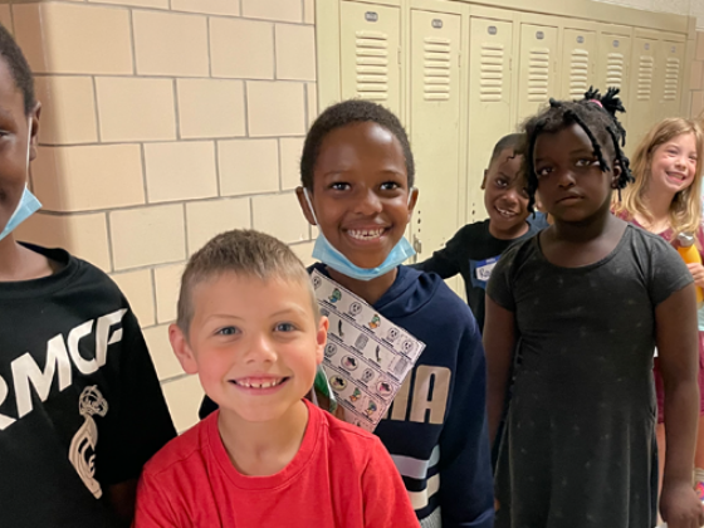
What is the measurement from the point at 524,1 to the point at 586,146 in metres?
1.97

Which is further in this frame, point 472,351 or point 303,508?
point 472,351

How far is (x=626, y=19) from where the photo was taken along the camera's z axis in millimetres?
3809

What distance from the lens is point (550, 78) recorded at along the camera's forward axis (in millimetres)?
3381

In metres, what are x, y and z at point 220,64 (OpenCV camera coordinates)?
(-0.43, -0.65, 2.12)

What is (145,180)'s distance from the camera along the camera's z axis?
1989mm

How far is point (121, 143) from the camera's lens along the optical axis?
192cm

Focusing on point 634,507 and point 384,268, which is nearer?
point 384,268

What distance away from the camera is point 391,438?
123 cm

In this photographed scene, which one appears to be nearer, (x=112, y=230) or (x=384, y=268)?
(x=384, y=268)

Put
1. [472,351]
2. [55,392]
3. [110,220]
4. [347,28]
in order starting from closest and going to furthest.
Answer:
[55,392]
[472,351]
[110,220]
[347,28]

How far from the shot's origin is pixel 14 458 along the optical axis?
0.90 m

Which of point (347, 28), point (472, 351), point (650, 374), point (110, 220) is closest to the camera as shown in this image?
point (472, 351)

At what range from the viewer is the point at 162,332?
6.87 feet

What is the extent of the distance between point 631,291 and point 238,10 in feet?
4.95

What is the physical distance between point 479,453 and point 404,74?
1.84 meters

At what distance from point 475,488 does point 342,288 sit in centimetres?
46

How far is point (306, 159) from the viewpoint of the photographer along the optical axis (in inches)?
52.2

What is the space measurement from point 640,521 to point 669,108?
3.50m

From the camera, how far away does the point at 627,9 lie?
381 centimetres

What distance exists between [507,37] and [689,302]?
200 cm

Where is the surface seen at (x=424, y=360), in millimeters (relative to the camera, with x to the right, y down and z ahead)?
(136, 181, 1218)

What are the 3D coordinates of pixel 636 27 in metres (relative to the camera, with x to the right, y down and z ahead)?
(1.72, -1.43, 3.90)
